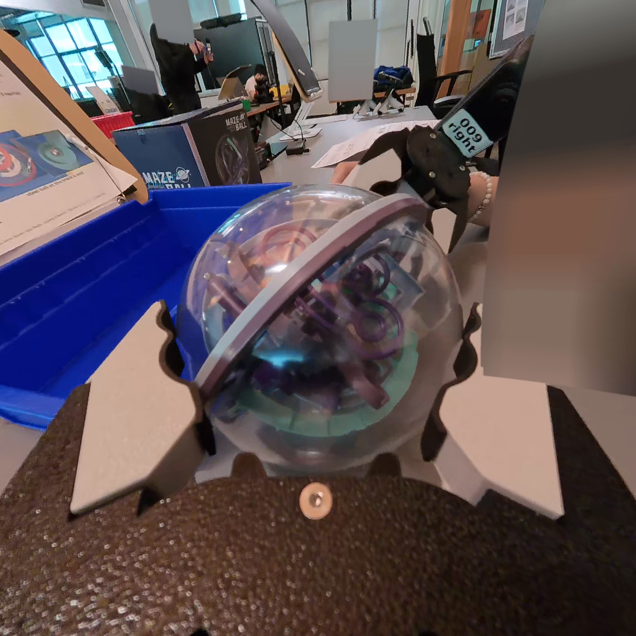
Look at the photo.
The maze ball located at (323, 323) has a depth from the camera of 9.8 centimetres.
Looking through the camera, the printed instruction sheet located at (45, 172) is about 29.5 centimetres away.
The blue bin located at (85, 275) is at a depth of 29.5 centimetres.
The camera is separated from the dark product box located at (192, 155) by 42.6 centimetres.
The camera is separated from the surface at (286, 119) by 416.6 centimetres.
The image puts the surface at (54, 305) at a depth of 26.9 centimetres.
